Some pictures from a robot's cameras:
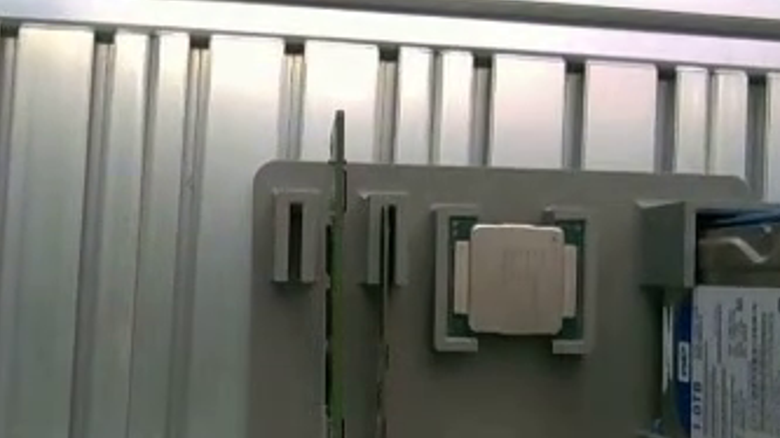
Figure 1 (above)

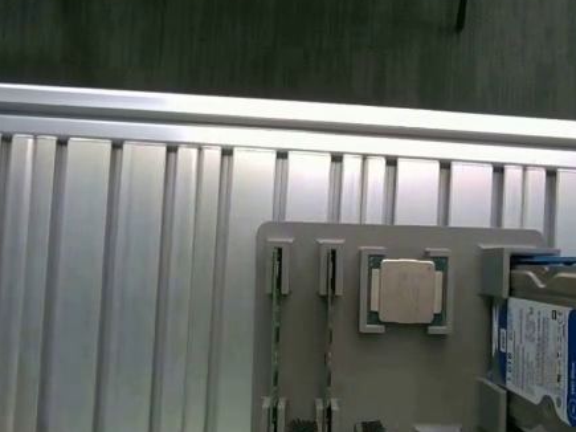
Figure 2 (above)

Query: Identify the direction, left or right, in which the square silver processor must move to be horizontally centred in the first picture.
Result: left
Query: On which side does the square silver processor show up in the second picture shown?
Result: right
